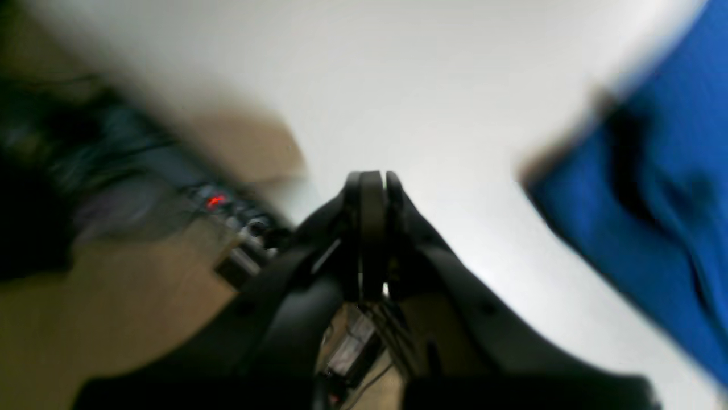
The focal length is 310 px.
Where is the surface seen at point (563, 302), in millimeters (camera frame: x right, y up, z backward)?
(115, -56, -182)

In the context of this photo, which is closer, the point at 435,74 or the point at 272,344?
the point at 272,344

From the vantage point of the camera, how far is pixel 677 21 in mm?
192

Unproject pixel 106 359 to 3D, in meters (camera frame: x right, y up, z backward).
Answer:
(-0.694, -0.396, -0.800)

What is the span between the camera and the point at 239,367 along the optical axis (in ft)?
0.167

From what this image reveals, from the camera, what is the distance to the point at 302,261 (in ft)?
0.256

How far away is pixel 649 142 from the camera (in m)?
0.193

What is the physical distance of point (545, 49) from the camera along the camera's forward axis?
0.174 metres

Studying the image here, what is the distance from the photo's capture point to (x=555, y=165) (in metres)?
0.179

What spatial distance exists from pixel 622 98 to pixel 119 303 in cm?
106.6

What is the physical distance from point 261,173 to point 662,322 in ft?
0.871

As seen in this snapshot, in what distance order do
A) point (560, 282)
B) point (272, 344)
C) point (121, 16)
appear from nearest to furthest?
1. point (272, 344)
2. point (121, 16)
3. point (560, 282)

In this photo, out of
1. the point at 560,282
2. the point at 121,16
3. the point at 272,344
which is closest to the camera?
the point at 272,344

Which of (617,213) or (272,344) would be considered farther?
(617,213)

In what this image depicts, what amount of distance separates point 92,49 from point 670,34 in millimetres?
319

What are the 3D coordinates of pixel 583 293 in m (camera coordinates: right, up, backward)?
(0.128, -0.051, -0.185)

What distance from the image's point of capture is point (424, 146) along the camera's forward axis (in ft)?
0.533

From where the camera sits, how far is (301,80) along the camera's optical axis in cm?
14.9

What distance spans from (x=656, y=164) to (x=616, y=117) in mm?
44

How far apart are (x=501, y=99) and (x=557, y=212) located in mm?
72

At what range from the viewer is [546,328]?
7.13 inches

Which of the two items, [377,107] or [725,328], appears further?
[725,328]

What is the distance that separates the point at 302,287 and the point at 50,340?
110.8 cm
